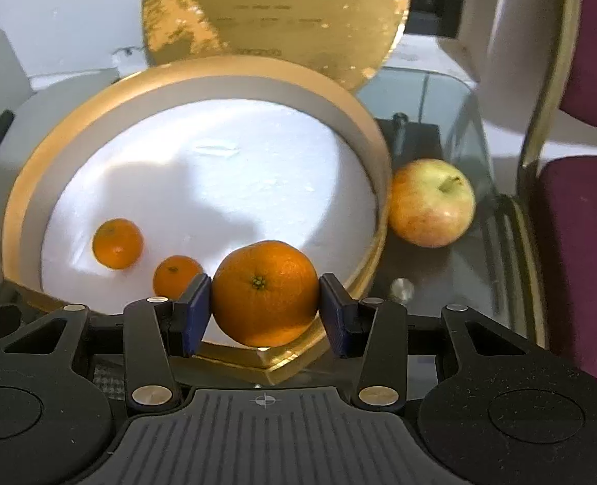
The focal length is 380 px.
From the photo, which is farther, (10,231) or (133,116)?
(133,116)

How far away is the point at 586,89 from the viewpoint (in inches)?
13.97

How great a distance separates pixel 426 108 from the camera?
508 mm

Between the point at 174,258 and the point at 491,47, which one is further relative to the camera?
the point at 491,47

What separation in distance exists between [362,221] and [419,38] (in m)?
0.415

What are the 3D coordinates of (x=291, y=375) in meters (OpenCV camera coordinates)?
(-0.004, 0.105, 0.290)

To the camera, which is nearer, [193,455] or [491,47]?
[193,455]

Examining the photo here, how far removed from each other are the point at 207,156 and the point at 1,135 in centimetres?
36.2

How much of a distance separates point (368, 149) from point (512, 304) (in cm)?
21.7

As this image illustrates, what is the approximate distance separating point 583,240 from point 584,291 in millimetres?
63

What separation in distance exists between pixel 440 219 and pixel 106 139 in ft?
1.295

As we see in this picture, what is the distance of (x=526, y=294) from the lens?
0.359 m

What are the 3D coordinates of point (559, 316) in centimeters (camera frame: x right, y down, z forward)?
(26.2, 8.2, 31.8)

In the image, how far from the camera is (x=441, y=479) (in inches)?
1.69

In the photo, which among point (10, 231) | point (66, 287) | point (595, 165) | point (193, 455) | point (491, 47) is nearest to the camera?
point (193, 455)

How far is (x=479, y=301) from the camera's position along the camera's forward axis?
343mm

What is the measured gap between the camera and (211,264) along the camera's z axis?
0.335 metres

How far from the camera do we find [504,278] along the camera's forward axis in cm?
36.2

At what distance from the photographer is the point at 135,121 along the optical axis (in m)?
0.443

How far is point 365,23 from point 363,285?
318mm

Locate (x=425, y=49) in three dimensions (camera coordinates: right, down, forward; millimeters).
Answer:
(218, -315, 561)

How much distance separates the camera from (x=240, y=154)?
40.5 centimetres

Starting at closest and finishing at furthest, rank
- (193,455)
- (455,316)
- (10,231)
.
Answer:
(193,455), (455,316), (10,231)
